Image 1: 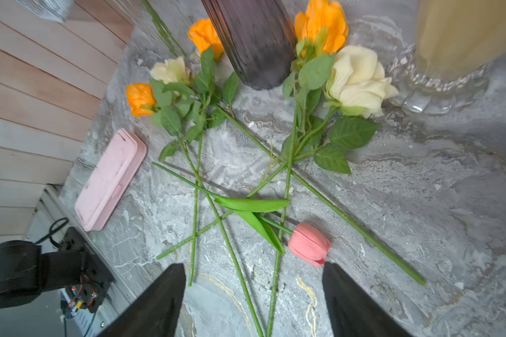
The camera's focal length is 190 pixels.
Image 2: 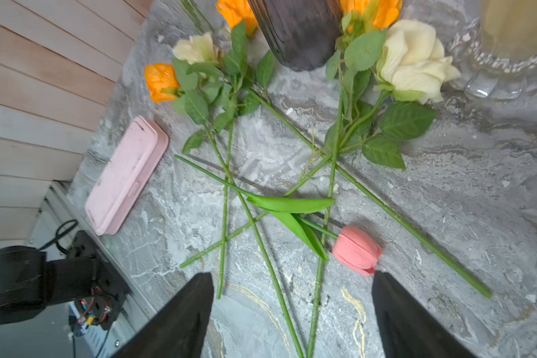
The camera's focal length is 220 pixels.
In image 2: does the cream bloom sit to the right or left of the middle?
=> Right
